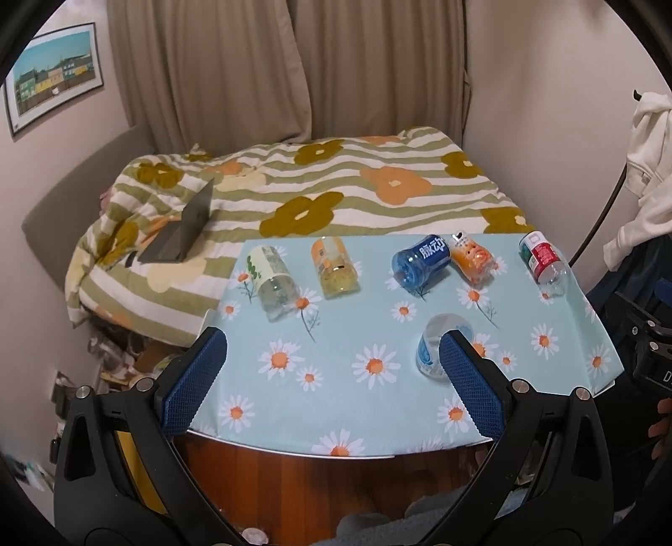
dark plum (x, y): Dark plum not visible.
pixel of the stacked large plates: Not found.
green-label bottle pixel: x=271, y=282
depth order the point at x=458, y=63 vs the yellow bottle @ x=335, y=268 - farther: point at x=458, y=63
